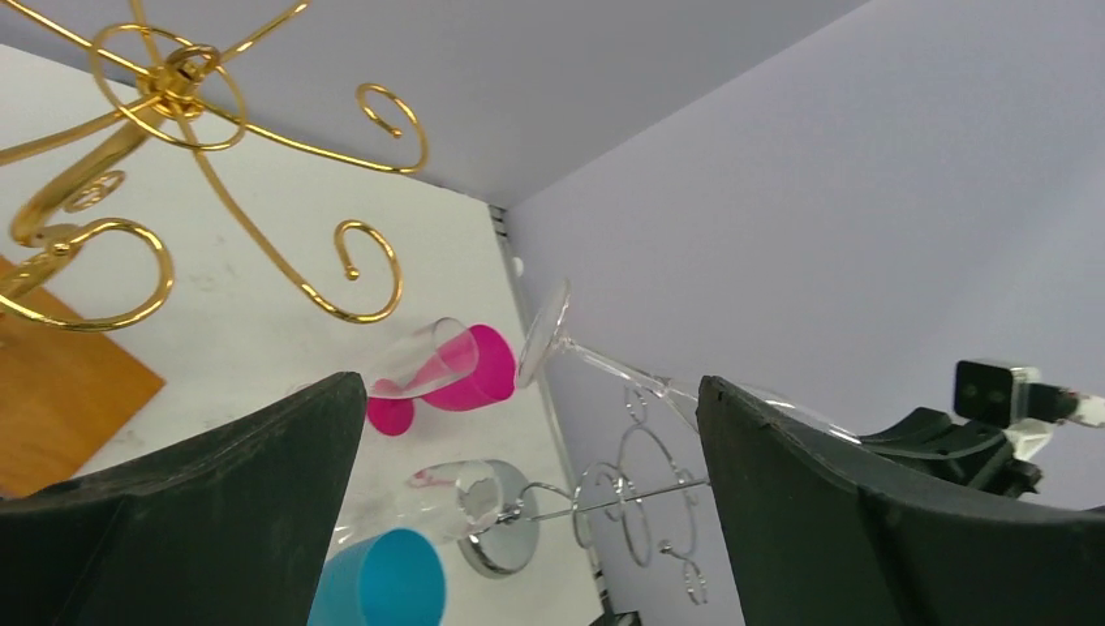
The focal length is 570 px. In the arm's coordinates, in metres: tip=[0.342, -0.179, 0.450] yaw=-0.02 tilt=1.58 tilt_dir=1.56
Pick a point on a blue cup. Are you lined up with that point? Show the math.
Blue cup: at (381, 583)
Spot straight below the gripper: left of the picture
Offset right in the picture ≈ 0.184 m
Offset up in the picture ≈ 0.033 m
Picture right, in the arm's axes = (cos(yaw), sin(yaw)) = (cos(-0.02), sin(-0.02)) = (1.000, -0.020)
Picture up, in the arm's axes = (-sin(yaw), cos(yaw)) = (0.020, 1.000)
Move = offset right × picture right + offset up × picture up = 0.184 × (1.000, -0.020) + 0.033 × (0.020, 1.000) = (0.185, 0.029) m
Goal = tip + move = (0.342, -0.179) + (0.185, 0.029) = (0.527, -0.150) m
Distance to move = √(0.185² + 0.029²) = 0.187 m
Lined up (within 0.02 m)? 0.187 ≥ 0.02, so no
